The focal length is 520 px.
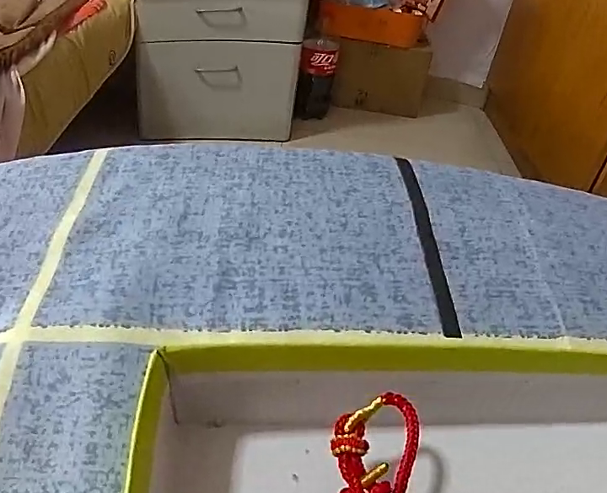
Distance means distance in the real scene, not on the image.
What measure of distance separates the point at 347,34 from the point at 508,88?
1.626 ft

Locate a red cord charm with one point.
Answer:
(374, 485)

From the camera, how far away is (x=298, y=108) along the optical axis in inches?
55.23

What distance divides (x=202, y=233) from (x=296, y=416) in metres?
0.10

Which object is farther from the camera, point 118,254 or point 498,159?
point 498,159

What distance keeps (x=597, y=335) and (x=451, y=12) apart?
1.56m

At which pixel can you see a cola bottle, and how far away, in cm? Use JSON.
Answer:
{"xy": [318, 66], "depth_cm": 131.5}

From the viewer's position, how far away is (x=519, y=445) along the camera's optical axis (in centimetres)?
14.3

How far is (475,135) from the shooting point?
150.7cm

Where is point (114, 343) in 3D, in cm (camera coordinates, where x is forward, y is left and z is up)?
(16.3, 6.3, -2.9)

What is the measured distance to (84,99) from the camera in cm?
94.0

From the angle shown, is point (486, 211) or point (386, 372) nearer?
point (386, 372)

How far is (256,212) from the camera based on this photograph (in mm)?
222

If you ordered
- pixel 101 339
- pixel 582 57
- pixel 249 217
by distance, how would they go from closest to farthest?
pixel 101 339 → pixel 249 217 → pixel 582 57

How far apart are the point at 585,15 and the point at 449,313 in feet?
3.74

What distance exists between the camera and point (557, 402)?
0.474 ft

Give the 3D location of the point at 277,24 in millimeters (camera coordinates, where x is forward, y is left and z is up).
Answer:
(1112, 70, 515)

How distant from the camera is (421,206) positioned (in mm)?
238

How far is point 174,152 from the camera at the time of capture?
0.26 m
